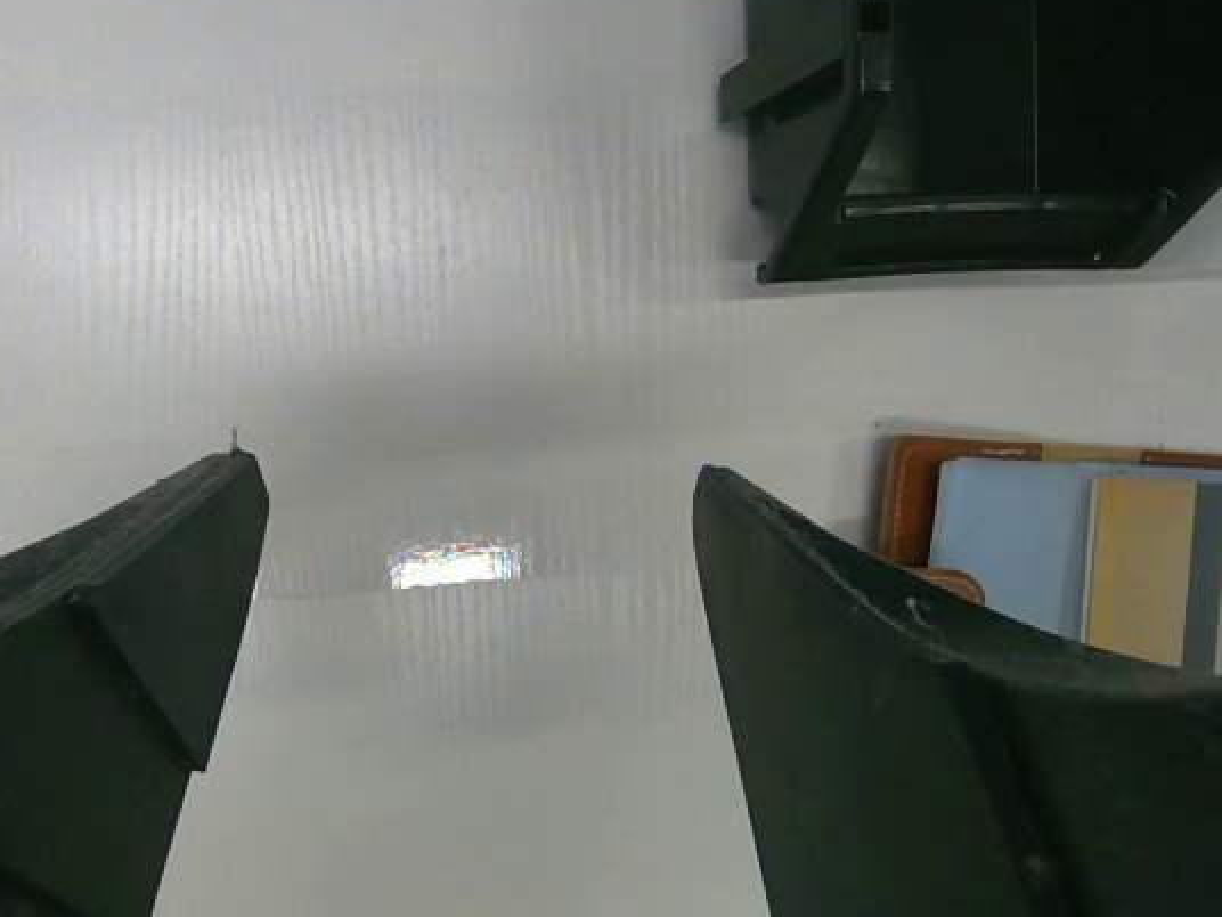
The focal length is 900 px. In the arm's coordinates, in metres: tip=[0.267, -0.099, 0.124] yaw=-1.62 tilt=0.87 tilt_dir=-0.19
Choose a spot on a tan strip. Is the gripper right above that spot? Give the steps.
Tan strip: at (1143, 516)
Where the gripper would land: (428, 420)
Gap right in the picture ~ 0.235 m
Gap up in the picture ~ -0.032 m
Picture right, in the arm's axes = (cos(yaw), sin(yaw)) = (cos(-1.62), sin(-1.62)) = (-0.049, -0.999)
Picture up, in the arm's axes = (-sin(yaw), cos(yaw)) = (0.999, -0.049)
Move = gap right * picture right + gap up * picture up = 0.235 * (-0.049, -0.999) + (-0.032) * (0.999, -0.049) = (-0.043, -0.233) m
Goal = tip + move = (0.267, -0.099) + (-0.043, -0.233) = (0.224, -0.332) m
Distance to move = sqrt((-0.043)**2 + (-0.233)**2) = 0.237 m
Lined up (within 0.02 m)? 0.237 >= 0.02, so no
